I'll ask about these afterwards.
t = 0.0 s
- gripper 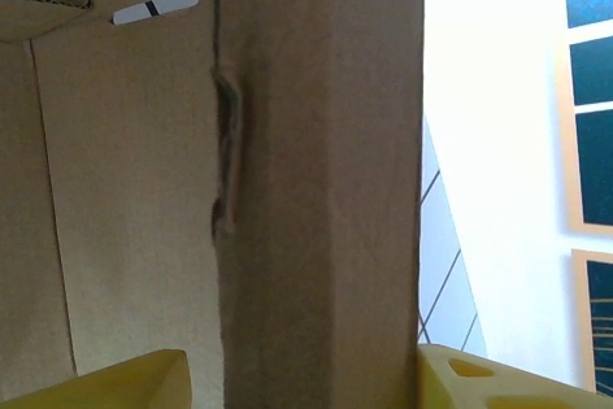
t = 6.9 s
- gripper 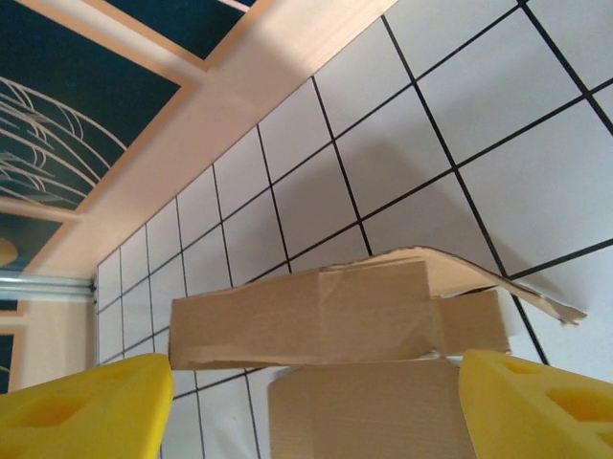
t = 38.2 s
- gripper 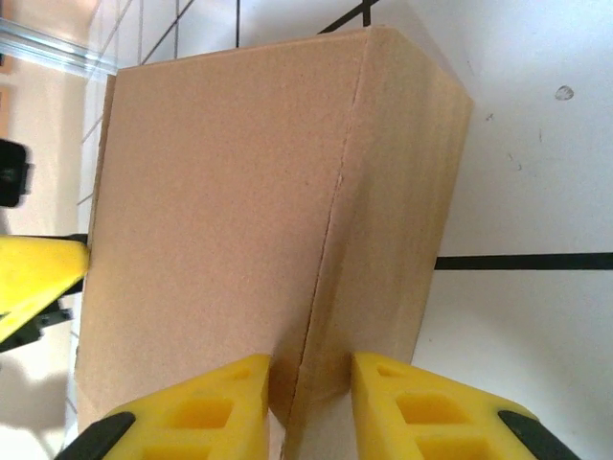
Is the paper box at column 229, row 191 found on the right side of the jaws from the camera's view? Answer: no
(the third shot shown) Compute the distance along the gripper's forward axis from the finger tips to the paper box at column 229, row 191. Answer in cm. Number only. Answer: 3.1
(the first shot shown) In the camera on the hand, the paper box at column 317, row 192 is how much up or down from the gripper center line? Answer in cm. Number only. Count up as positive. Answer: +4.4
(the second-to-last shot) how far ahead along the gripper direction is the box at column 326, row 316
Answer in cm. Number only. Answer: 8.3
